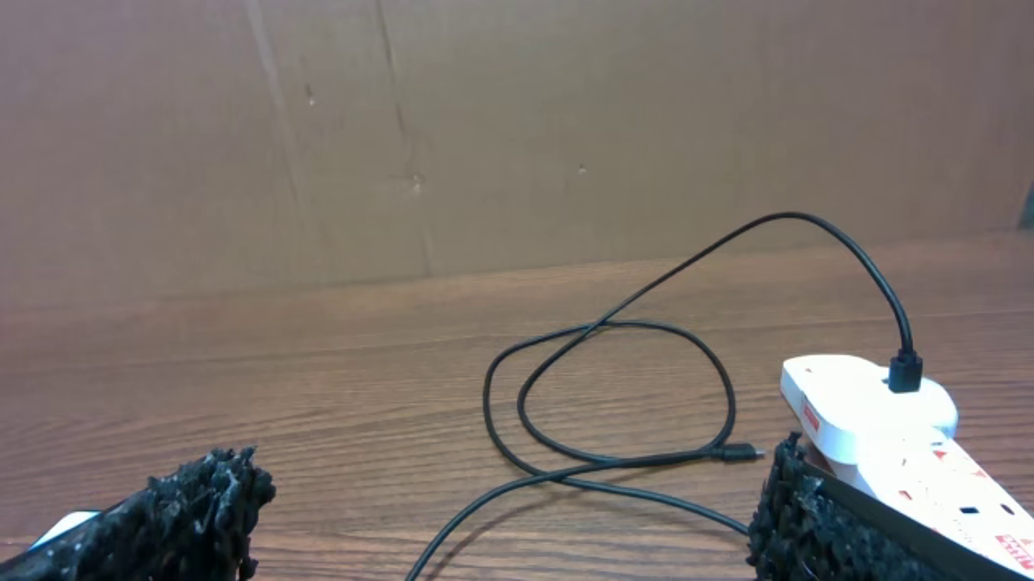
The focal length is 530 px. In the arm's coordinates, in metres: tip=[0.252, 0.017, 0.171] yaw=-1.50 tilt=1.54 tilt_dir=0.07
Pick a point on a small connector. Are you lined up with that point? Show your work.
Small connector: pixel (734, 452)
Where the gripper would land if lowered vertically: below the picture
Offset right in the picture ≈ 0.118 m
Offset up in the picture ≈ 0.181 m
Picture right, in the arm's axes = (cos(yaw), sin(yaw)) = (cos(-1.50), sin(-1.50)) = (0.071, -0.997)
Picture up, in the arm's axes = (-sin(yaw), cos(yaw)) = (0.997, 0.071)
Move = offset right * picture right + offset up * picture up = 0.118 * (0.071, -0.997) + 0.181 * (0.997, 0.071) = (0.189, -0.105) m
Goal = tip + move = (0.252, 0.017) + (0.189, -0.105) = (0.441, -0.088) m
Distance to move = sqrt(0.189^2 + (-0.105)^2) = 0.216 m
Lined up (within 0.02 m)? 0.216 >= 0.02, so no
